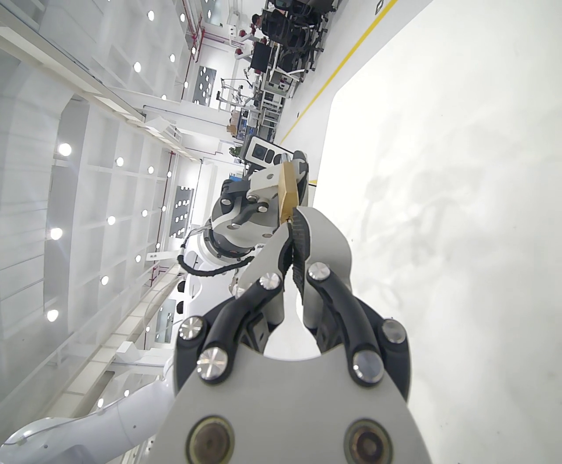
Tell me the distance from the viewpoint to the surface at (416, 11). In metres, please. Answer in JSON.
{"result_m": 1.32}
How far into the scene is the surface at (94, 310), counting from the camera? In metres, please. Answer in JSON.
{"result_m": 3.90}
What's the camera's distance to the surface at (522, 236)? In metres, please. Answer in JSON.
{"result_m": 0.14}
